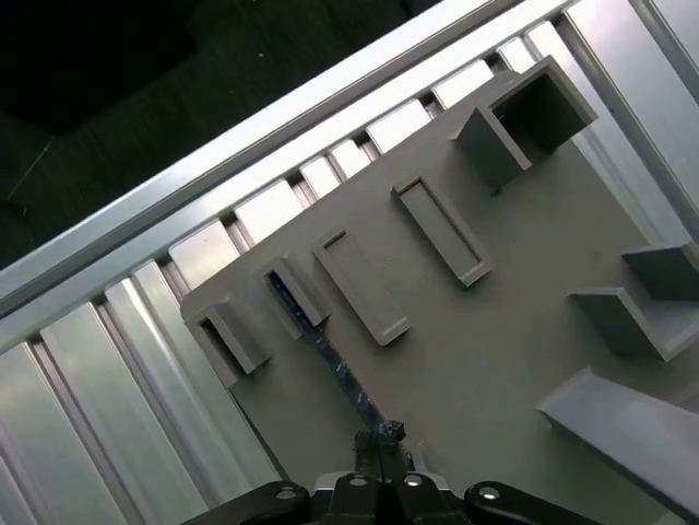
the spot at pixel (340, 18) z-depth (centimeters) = 107.6
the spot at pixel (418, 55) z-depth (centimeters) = 22.4
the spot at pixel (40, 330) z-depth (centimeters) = 22.2
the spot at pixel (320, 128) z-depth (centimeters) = 22.3
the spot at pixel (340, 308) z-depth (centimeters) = 21.1
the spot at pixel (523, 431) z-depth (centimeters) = 20.7
